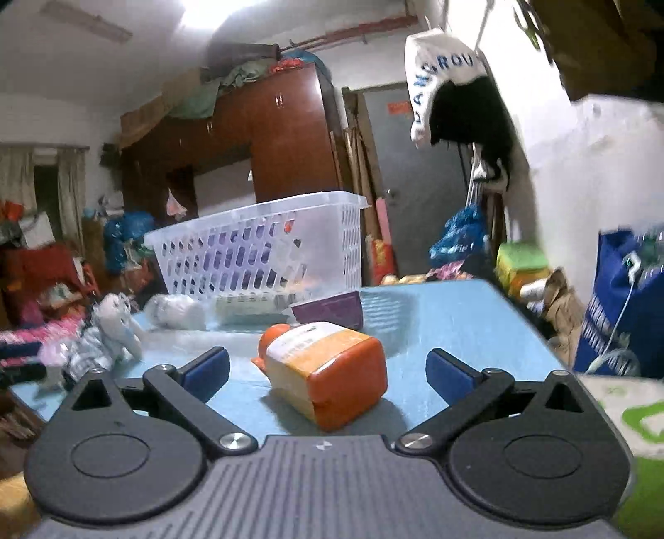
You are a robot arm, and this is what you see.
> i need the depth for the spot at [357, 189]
It's 271.5 centimetres away.
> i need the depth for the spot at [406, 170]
It's 256.8 centimetres away.
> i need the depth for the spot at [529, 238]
It's 112.5 centimetres away.
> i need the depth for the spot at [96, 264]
It's 285.5 centimetres away.
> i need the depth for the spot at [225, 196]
It's 328.9 centimetres away.
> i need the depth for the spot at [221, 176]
It's 324.8 centimetres away.
